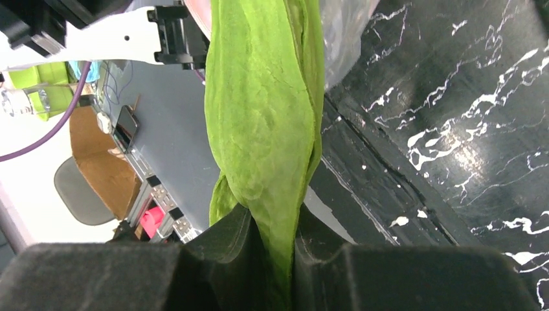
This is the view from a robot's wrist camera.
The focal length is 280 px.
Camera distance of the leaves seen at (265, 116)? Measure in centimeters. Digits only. 9.7
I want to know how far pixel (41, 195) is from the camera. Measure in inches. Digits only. 69.3
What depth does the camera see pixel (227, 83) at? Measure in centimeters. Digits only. 10.3
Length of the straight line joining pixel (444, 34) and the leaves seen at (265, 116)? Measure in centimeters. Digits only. 30.1
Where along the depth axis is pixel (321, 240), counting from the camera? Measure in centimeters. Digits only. 8.0
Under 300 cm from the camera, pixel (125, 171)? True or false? true
